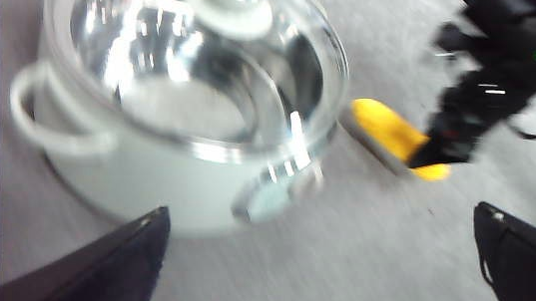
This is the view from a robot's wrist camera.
Query: To tow the lid toward the nearer side edge of the picture, do you pull it right?
Result: No.
Query: Between the lid and the image centre, which has the larger pixel x-coordinate, the object or the centre?
Result: The centre.
